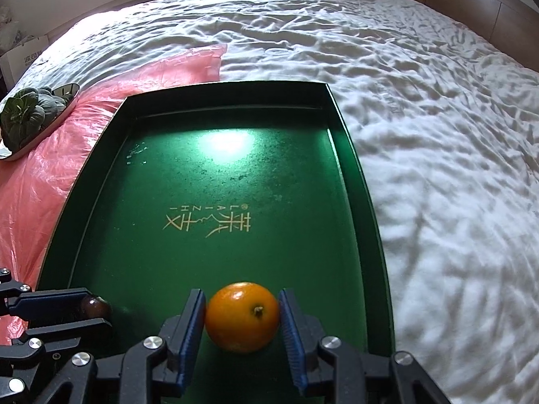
Tell me whether the dark green tray near <211, 185> needs to go down or up in the image to reach the orange near <243, 313>.
down
The orange near <243, 313> is staying where it is; to get the dark green tray near <211, 185> there, must it go farther from the camera or closer to it?
closer
I'm curious, is the orange near <243, 313> wider than 6 cm?
nope
